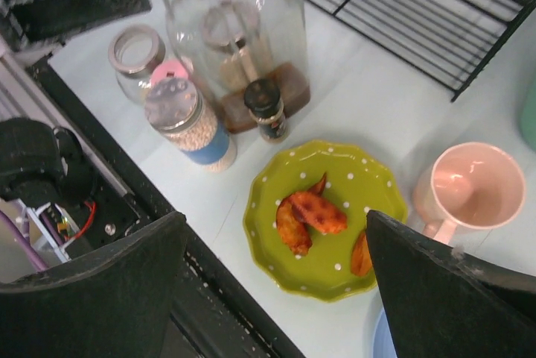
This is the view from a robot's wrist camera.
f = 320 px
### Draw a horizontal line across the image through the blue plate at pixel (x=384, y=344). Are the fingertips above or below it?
above

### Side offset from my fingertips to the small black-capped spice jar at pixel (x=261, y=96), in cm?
left by 1.6 centimetres

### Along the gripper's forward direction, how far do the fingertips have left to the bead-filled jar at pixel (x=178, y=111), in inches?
6.5 inches

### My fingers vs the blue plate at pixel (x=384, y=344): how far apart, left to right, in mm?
right by 120 millimetres

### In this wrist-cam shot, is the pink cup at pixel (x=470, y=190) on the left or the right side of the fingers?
right

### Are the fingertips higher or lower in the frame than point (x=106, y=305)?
higher

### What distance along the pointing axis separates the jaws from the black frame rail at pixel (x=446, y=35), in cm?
36.2 centimetres

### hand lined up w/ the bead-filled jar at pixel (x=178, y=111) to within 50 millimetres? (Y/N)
N

